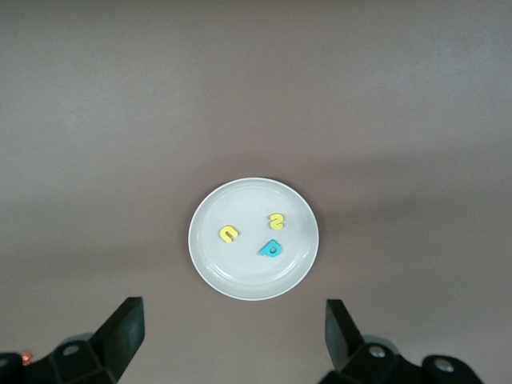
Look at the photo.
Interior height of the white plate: 17 millimeters
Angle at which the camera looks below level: 78 deg
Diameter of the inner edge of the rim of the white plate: 189 millimeters
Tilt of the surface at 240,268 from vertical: 87 deg
